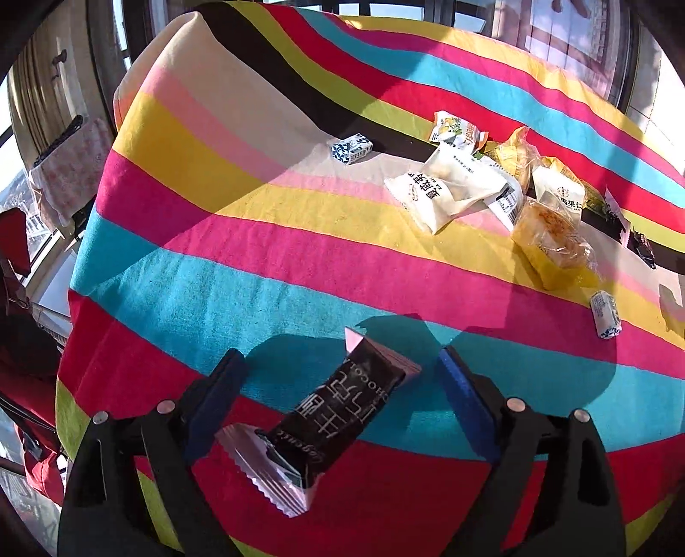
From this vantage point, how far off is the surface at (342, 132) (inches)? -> 9.6 in
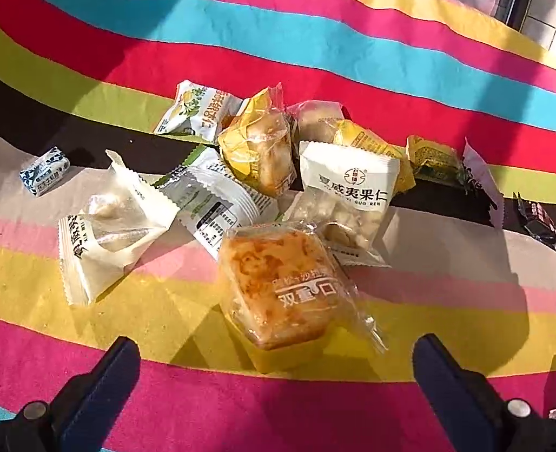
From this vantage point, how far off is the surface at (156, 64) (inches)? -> 10.8 in
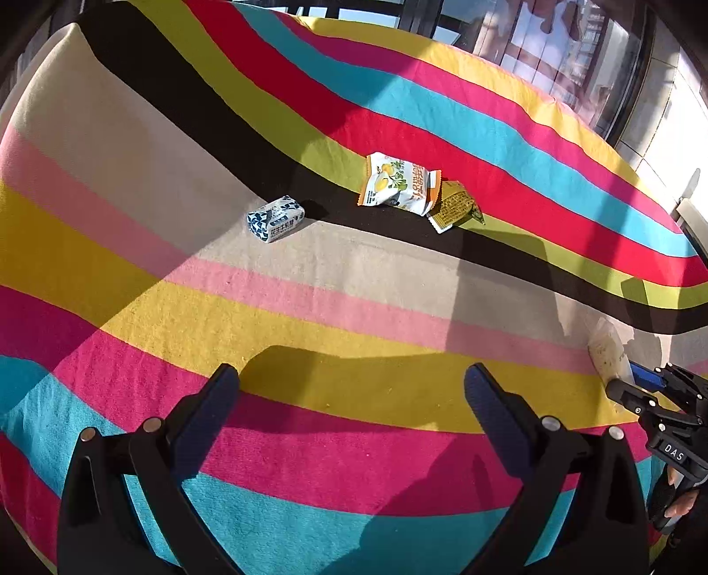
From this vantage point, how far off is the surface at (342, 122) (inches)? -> 9.0 in
